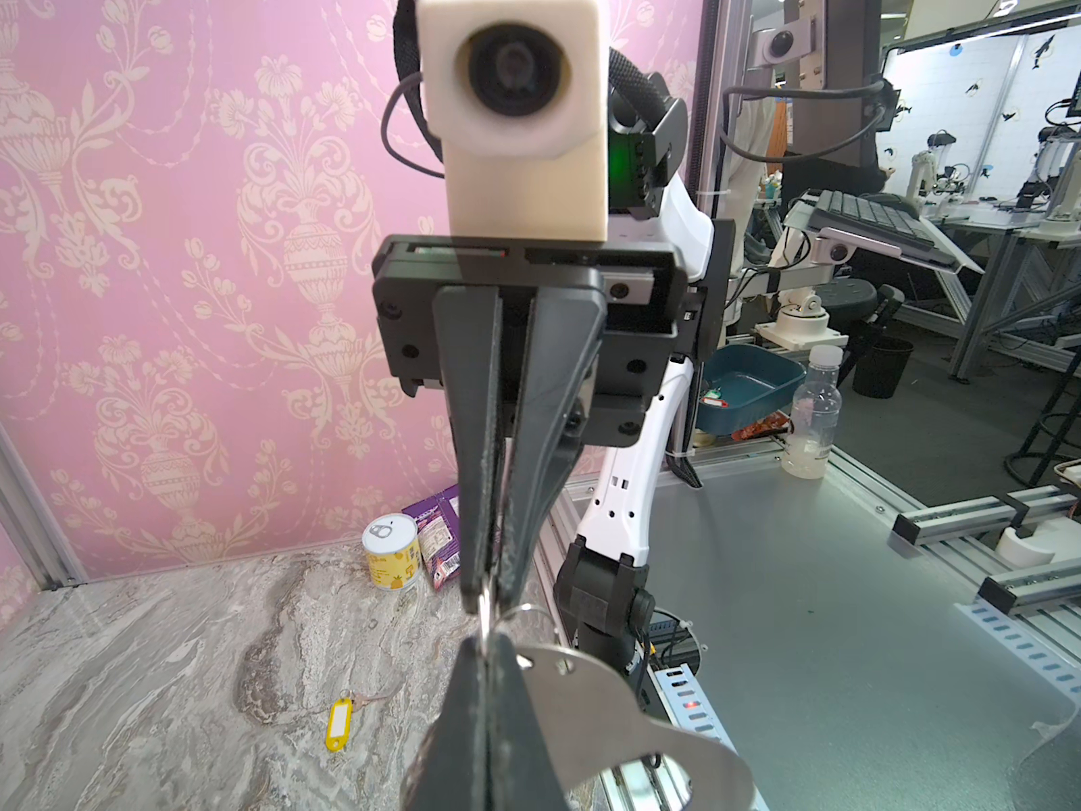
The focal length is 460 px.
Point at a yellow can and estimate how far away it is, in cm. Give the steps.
Pixel: (392, 547)
Endpoints: (367, 556), (418, 548)
Span in the image = √((418 - 367)² + (556 - 548)²) = 52 px
Actual span ≈ 6.8 cm
Distance = focal length × actual span / span in the image = 460 × 6.8 / 52 = 60.2 cm
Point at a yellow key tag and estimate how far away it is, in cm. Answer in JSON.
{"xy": [338, 728], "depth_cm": 46.7}
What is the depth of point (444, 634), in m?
0.557
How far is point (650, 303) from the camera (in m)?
0.151
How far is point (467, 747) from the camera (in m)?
0.066
